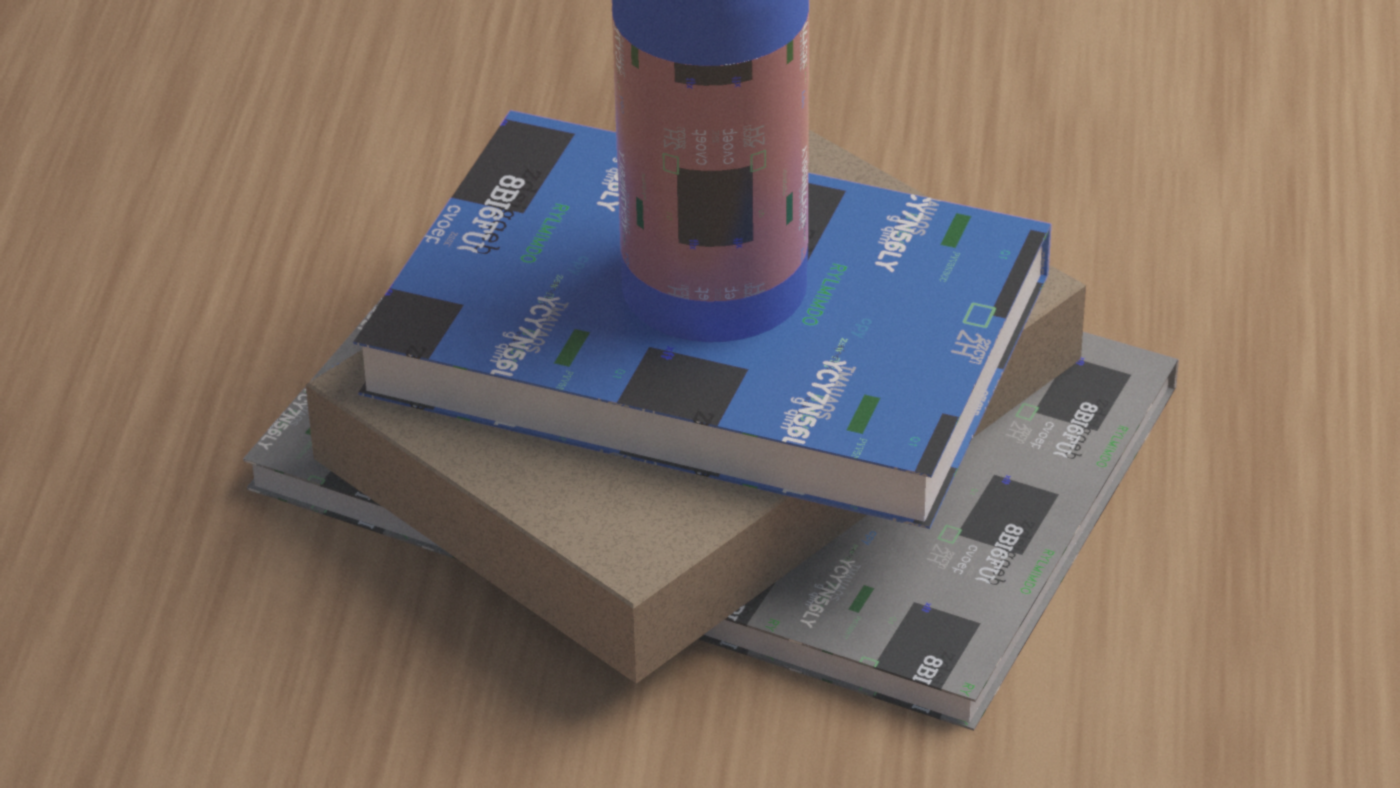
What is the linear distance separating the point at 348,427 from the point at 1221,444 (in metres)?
0.259

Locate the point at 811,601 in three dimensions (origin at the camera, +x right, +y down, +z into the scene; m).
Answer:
(0.031, 0.058, 1.016)

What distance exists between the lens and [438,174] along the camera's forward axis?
1188 mm

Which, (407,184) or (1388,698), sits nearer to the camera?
(1388,698)

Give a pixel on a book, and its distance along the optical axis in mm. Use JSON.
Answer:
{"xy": [730, 411], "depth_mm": 1002}

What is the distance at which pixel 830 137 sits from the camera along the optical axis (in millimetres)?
1200

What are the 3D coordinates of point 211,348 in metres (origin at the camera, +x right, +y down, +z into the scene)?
(-0.151, -0.014, 1.123)

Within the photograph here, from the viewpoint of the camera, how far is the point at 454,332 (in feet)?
3.377

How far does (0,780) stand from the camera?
0.986m

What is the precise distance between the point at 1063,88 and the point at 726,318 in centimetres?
24.4

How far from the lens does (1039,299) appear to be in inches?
42.05

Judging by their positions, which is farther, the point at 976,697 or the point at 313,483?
the point at 313,483

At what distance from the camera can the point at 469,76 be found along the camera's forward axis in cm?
122.9

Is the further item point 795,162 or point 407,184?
point 407,184

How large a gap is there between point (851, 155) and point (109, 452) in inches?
9.59

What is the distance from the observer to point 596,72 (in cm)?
123.0

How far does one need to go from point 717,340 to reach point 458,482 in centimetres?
8.3

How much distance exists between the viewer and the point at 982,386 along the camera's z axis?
1.030 m
